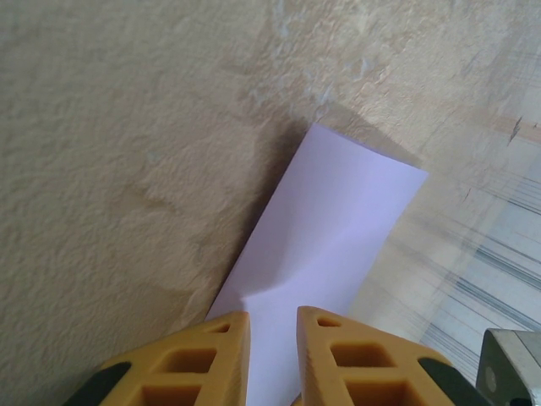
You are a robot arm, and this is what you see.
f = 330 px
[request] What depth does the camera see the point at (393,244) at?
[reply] 17.0 centimeters
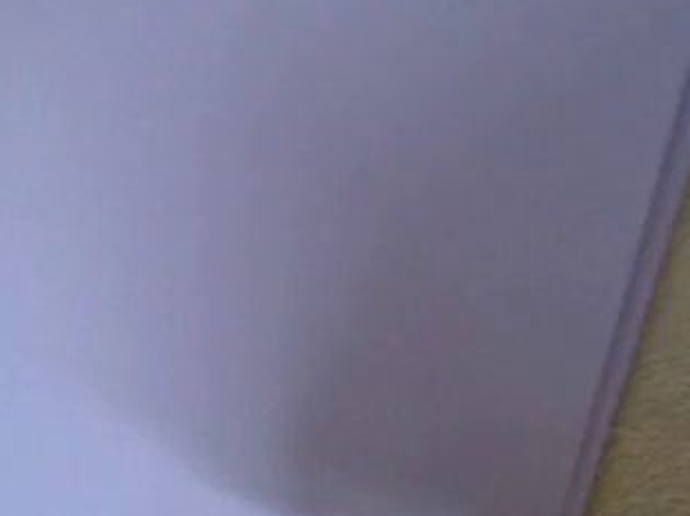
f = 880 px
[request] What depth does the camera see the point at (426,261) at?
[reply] 8.7 centimeters
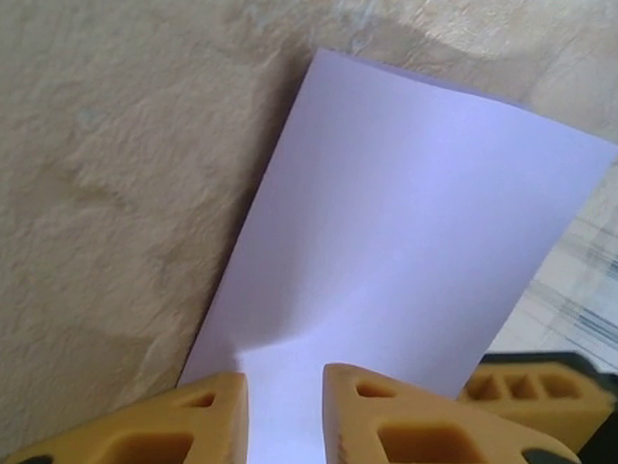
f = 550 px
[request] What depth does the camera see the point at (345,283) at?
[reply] 9.2 centimeters
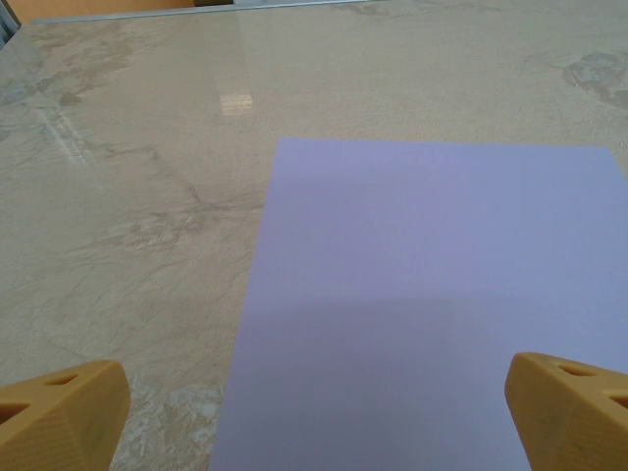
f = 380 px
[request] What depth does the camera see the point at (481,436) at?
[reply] 13.7 centimeters
